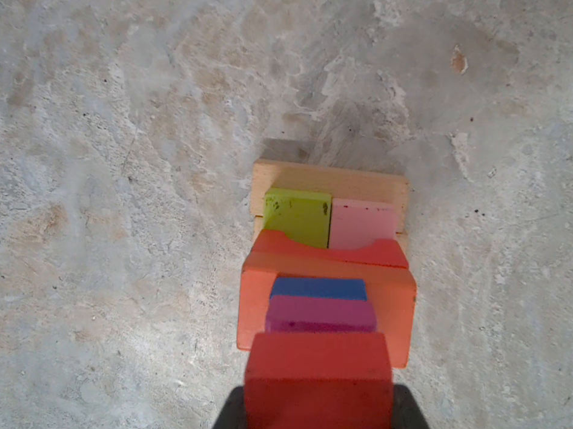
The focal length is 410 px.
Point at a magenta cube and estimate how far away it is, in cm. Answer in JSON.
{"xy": [296, 312], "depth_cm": 11.4}
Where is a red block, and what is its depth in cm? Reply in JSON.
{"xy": [316, 378], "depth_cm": 8.2}
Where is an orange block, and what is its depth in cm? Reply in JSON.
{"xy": [389, 282], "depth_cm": 13.9}
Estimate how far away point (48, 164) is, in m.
0.211
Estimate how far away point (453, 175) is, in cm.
20.7
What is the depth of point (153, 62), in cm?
20.3
